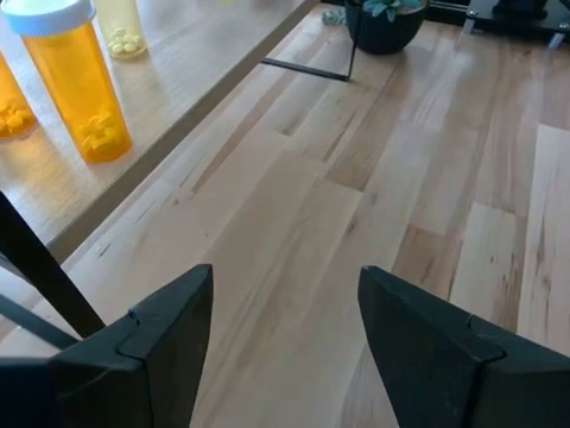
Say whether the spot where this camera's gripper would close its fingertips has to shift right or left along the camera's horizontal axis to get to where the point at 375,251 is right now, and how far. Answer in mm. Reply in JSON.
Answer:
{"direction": "right", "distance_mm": 69}

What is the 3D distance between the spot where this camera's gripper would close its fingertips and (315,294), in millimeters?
181

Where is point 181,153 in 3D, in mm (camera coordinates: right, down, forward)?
(-106, -61, 386)

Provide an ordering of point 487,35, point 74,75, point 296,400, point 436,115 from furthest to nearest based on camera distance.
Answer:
1. point 487,35
2. point 436,115
3. point 296,400
4. point 74,75

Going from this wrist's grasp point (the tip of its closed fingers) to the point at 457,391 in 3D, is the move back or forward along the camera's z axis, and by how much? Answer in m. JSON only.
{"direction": "back", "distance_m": 0.043}

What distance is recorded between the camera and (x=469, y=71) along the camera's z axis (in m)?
0.49

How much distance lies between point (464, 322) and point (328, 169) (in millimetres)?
305

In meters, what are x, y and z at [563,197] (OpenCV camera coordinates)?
(0.244, -0.014, 0.353)

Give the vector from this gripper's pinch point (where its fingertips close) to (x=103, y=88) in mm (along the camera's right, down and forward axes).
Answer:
(-74, -69, 37)

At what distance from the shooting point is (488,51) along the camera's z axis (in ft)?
1.73

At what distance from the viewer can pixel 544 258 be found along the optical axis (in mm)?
310

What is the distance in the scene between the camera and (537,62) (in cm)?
50.9

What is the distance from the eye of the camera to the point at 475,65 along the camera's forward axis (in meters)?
0.50

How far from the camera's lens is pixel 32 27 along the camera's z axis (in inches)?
4.97

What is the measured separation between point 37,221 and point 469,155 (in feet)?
1.24

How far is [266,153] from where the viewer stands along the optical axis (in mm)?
387

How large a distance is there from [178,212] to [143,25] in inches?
5.95

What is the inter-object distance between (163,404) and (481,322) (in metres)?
0.06

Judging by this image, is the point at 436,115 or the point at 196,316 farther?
the point at 436,115

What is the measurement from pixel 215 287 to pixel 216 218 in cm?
6.8

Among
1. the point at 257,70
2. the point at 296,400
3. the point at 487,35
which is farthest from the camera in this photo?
the point at 487,35

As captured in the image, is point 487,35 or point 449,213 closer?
point 449,213

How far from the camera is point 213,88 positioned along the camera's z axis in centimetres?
19.7

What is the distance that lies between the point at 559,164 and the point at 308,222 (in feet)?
0.83

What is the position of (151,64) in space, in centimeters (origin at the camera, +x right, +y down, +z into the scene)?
(-7.5, -8.4, 21.2)

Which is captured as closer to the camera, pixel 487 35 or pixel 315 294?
pixel 315 294

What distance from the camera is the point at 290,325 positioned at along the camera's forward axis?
0.886 ft
